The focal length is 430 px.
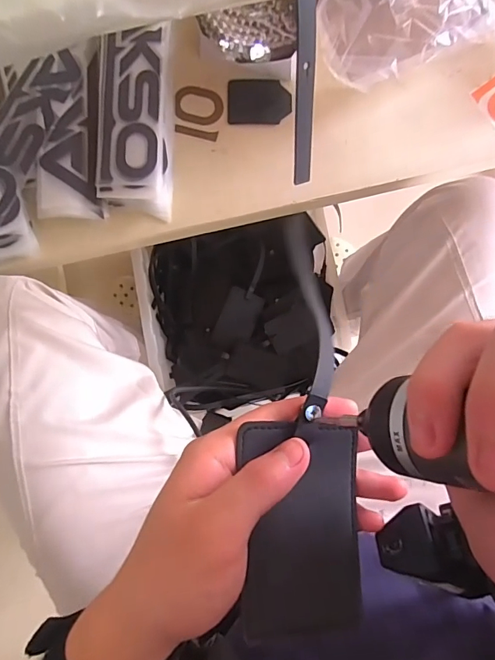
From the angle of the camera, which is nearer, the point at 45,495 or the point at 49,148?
the point at 45,495

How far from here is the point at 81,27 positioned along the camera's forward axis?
0.19 m

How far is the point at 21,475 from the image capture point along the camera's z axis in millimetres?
371

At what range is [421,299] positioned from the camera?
41.9 cm

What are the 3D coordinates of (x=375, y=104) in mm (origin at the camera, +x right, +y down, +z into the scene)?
(169, -298, 568)

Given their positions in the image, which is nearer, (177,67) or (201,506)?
(201,506)

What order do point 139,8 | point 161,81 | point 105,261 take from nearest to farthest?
point 139,8 → point 161,81 → point 105,261

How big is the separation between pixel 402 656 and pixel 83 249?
0.52 meters

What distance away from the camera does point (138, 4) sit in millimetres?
191

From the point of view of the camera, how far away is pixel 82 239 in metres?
0.55

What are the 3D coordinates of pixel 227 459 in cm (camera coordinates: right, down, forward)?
(-1.0, 6.4, 21.2)

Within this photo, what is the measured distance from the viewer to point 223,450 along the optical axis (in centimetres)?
21.2

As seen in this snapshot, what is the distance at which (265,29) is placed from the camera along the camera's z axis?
556 millimetres

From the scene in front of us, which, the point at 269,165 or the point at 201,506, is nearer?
the point at 201,506

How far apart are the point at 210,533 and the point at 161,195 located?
17.42 inches

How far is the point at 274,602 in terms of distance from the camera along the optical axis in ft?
0.66

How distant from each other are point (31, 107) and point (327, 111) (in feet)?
1.24

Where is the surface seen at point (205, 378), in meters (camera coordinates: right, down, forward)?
(-0.068, 0.077, 0.693)

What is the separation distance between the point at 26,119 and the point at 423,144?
1.666 ft

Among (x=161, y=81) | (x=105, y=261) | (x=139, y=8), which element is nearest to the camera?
(x=139, y=8)

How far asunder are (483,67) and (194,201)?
0.42 m

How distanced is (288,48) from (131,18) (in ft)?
1.45

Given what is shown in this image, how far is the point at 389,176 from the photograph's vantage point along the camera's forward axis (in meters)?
0.56
